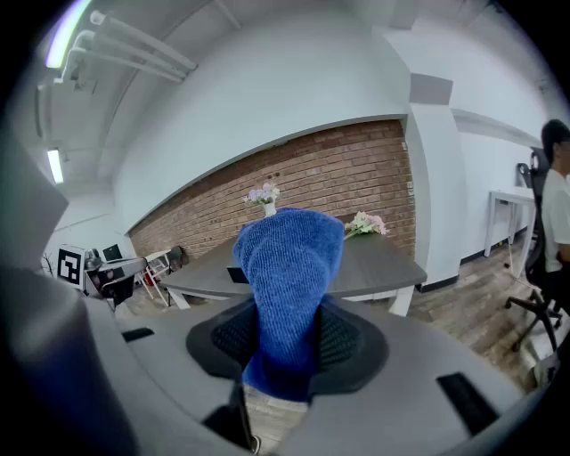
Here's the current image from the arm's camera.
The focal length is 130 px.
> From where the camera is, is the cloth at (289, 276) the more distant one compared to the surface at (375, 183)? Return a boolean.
False
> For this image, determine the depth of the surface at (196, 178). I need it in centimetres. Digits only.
111.4
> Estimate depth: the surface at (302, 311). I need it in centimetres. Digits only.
8.1
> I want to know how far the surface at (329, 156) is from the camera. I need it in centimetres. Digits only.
90.6
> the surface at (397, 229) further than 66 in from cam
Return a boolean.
False
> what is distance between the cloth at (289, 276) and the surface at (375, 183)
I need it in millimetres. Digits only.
1093
